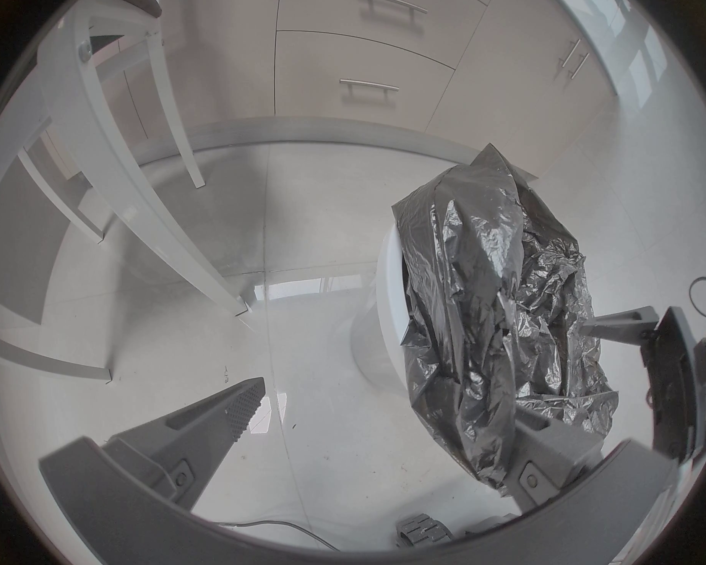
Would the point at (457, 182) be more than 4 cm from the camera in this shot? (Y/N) Y.
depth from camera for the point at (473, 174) I'd estimate 9.0 cm.
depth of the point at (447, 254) Roughly 7.1 cm.
